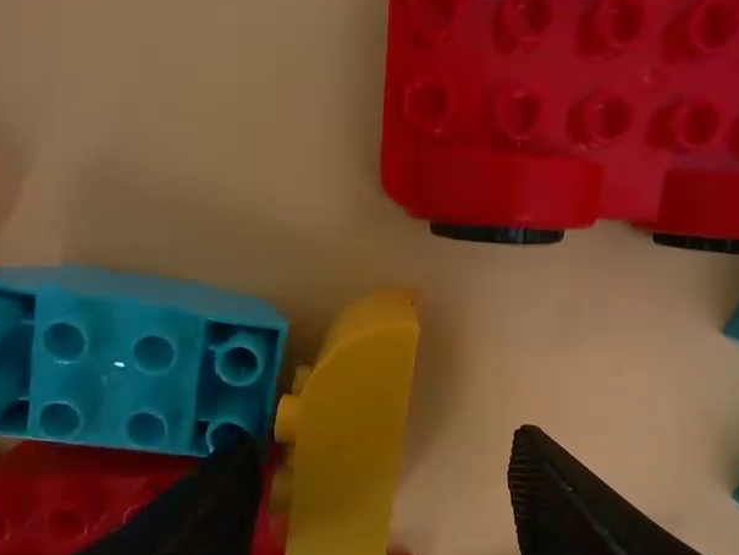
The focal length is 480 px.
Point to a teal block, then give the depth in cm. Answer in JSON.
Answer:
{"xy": [131, 371], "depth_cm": 9.0}

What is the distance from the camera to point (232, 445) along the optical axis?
8.4 centimetres

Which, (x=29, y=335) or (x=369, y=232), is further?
(x=369, y=232)

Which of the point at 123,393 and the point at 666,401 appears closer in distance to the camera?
the point at 123,393

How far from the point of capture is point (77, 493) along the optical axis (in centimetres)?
9.4

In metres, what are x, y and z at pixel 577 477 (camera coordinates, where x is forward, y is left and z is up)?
(0.069, -0.031, -0.030)

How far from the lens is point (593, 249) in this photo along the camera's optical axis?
0.370 feet

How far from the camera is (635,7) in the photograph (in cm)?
8.1

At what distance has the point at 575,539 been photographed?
0.064m

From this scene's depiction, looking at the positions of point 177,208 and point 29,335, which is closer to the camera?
point 29,335

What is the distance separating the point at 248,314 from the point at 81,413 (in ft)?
0.111

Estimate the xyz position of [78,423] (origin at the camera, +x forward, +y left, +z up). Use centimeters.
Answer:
(8.9, 5.4, -2.7)

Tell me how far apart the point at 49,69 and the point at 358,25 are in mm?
70

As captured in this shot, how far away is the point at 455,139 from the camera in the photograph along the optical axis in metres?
0.088

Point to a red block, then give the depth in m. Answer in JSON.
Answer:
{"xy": [56, 512], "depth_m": 0.094}

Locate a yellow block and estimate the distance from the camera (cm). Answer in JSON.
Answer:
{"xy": [351, 455], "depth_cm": 8.7}

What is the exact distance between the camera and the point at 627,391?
0.119m

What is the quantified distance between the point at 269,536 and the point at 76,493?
3.9cm

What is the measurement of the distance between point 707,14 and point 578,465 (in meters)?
0.081

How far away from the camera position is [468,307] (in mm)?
116
